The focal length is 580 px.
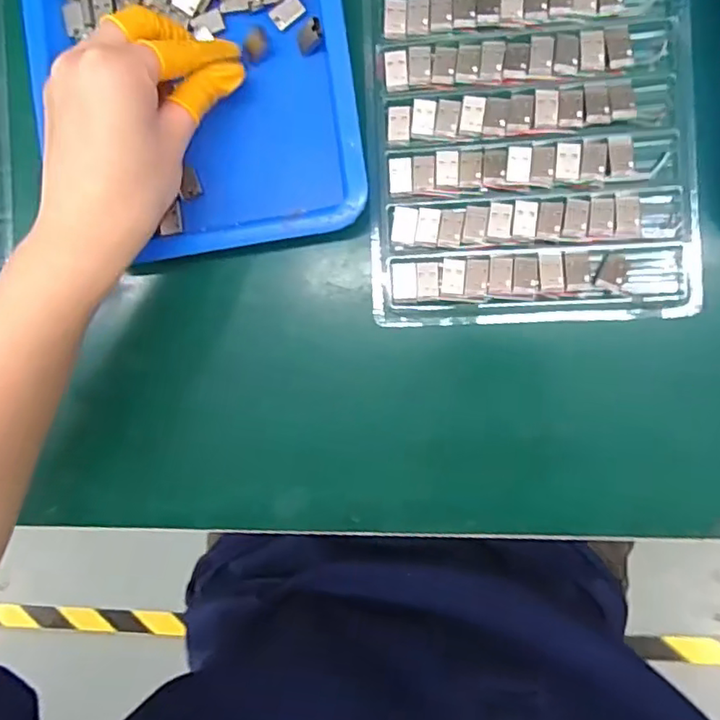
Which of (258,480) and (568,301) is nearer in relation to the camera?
(568,301)

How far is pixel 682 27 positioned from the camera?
0.881 ft

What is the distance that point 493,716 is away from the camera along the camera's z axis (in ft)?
0.790

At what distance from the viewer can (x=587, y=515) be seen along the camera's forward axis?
0.311 meters

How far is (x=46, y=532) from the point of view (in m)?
1.280

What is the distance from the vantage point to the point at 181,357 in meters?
0.350

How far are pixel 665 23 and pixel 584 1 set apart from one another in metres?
0.042

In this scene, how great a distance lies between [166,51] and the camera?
260 millimetres

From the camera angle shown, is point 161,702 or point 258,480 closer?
point 161,702

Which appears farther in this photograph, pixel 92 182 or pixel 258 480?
pixel 258 480

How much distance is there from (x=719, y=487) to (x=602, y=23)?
0.813 feet

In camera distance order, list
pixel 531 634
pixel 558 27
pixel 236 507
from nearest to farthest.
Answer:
pixel 558 27, pixel 531 634, pixel 236 507

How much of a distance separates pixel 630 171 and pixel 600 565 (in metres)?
0.327

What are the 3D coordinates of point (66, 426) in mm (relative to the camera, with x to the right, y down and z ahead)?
(-170, 36, 355)

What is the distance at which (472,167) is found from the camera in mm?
290

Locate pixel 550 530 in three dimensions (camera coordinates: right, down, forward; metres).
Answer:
(0.101, 0.087, 0.310)

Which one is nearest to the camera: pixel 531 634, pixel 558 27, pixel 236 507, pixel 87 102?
pixel 87 102

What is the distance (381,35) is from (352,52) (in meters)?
0.023

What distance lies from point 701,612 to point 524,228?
1027 millimetres

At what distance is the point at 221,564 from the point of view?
1.580 ft

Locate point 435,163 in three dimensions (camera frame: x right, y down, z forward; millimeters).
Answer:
(40, -104, 294)

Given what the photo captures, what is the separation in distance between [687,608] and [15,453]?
3.633 ft

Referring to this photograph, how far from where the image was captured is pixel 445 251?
11.72 inches
